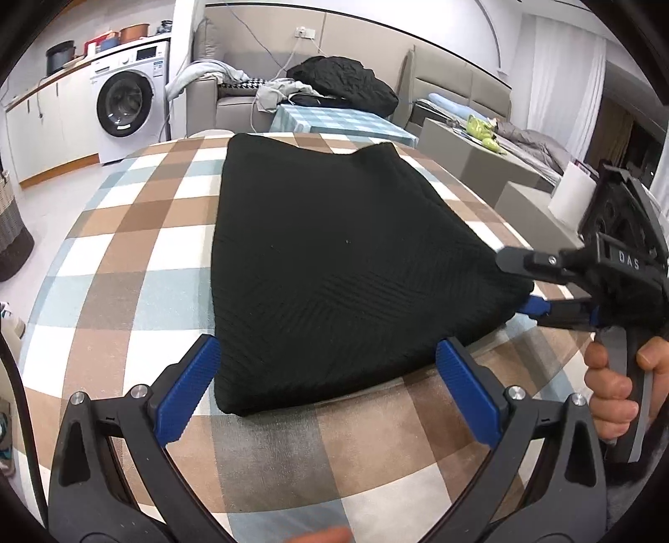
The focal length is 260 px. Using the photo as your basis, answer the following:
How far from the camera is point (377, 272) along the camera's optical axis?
23.3 centimetres

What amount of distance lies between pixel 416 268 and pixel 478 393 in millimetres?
176

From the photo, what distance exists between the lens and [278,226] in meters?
0.25

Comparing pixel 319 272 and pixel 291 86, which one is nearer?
pixel 319 272

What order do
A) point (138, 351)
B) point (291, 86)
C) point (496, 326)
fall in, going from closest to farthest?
point (138, 351)
point (496, 326)
point (291, 86)

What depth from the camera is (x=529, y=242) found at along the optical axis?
436 millimetres

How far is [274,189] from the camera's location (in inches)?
11.83

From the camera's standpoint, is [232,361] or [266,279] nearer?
[232,361]

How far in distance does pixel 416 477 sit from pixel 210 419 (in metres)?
0.14

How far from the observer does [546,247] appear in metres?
0.40

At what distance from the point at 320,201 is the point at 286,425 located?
0.24 metres

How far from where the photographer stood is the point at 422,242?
260 millimetres

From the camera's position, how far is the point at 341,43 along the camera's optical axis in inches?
71.44

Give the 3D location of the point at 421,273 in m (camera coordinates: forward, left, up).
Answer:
(0.234, -0.091, -0.009)

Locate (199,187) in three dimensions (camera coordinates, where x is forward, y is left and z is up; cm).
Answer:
(33.7, 18.5, 11.2)

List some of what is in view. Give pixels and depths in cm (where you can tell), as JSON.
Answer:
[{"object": "black knit garment", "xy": [326, 250], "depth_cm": 24.3}, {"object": "small checked table", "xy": [334, 121], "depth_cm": 113.9}, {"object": "washing machine", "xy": [125, 100]}, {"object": "basket", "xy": [12, 238]}, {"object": "checked tablecloth", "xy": [125, 300], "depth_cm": 18.3}]

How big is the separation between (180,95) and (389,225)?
1774 millimetres

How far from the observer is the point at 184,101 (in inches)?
50.56
